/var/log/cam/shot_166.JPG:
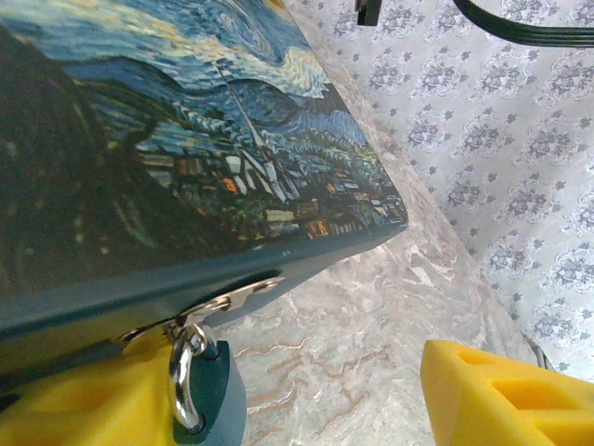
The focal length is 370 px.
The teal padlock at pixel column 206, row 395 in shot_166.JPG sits 8.5 centimetres from the camera.
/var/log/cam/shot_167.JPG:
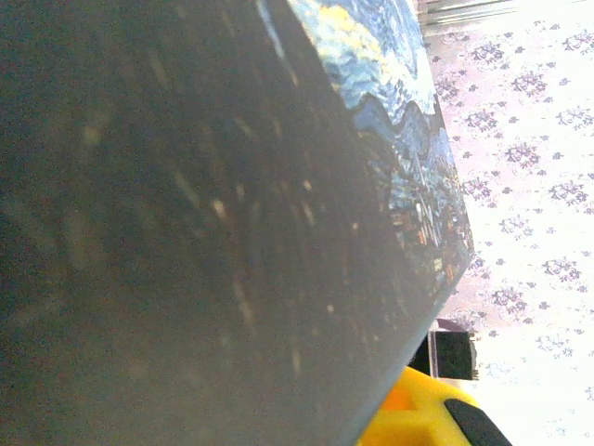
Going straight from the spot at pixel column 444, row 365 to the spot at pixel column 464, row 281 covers 47.7 centimetres.
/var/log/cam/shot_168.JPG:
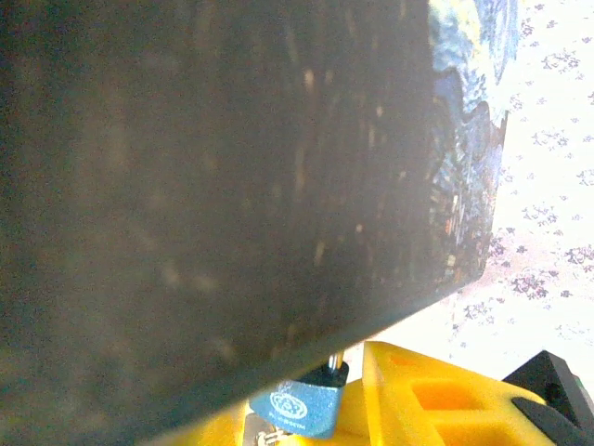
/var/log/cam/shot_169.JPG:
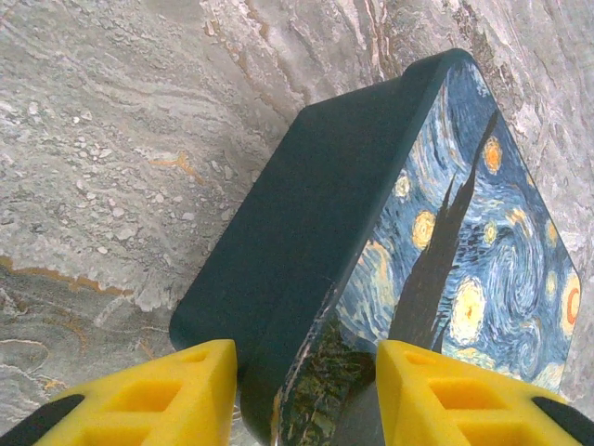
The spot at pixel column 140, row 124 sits 12.6 centimetres from the camera.
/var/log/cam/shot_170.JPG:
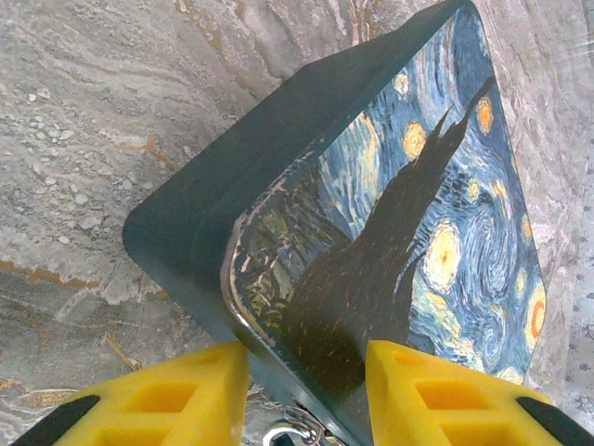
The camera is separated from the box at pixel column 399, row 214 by 10.2 centimetres.
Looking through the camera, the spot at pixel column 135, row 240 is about 11.3 centimetres away.
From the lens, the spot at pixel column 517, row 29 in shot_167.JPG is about 60.0 centimetres away.
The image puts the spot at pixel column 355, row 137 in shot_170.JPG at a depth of 8.7 centimetres.
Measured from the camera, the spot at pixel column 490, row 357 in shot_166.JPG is 7.8 centimetres away.
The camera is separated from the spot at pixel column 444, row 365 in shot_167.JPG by 17.8 centimetres.
